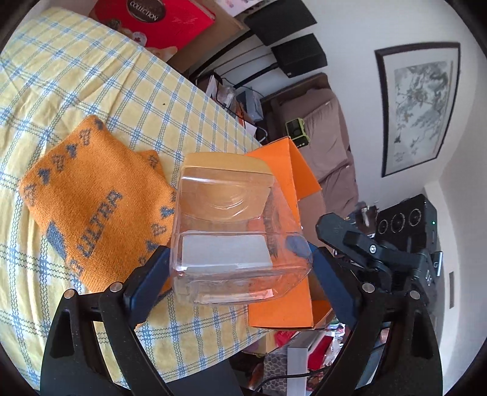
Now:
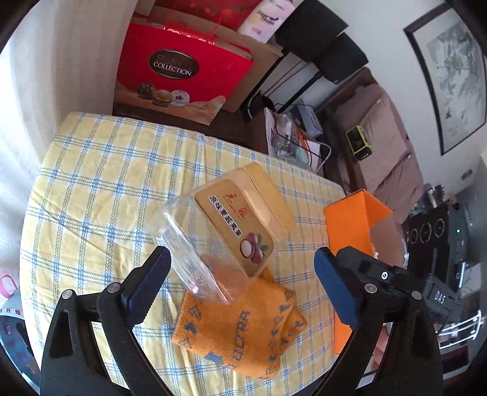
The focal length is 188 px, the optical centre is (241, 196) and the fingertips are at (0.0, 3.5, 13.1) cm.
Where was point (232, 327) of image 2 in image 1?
[94, 205]
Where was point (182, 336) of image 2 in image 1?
[30, 181]
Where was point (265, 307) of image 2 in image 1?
[143, 200]
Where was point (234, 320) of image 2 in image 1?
[99, 196]
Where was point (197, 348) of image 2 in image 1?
[40, 209]
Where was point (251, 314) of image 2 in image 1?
[123, 200]
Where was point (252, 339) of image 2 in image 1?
[114, 235]
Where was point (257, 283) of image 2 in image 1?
[143, 166]
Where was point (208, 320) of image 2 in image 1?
[68, 179]
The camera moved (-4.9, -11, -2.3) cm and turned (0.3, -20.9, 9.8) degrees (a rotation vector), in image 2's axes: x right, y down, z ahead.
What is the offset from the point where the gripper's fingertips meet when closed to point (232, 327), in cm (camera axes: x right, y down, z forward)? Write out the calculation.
Match in image 1: (94, 205)
Lens distortion: too large to triangulate
Depth ≈ 15.3 cm
Right of the camera ≈ -0.9 cm
Down from the camera ≈ 12.9 cm
From the fingertips = (right, down, depth) − fingertips = (-0.9, 12.9, 15.3) − (0.0, 3.5, 13.1) = (-0.9, 9.4, 2.2) cm
If I closed now, would that point be between the fingertips? no
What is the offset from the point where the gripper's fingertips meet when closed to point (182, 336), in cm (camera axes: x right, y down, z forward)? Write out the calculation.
Match in image 1: (30, 181)
Lens distortion: too large to triangulate
Depth ≈ 12.4 cm
Right of the camera ≈ -5.1 cm
Down from the camera ≈ 12.2 cm
From the fingertips = (right, down, depth) − fingertips = (-5.1, 12.2, 12.4) − (0.0, 3.5, 13.1) = (-5.1, 8.7, -0.7) cm
If I closed now, would that point be between the fingertips? no
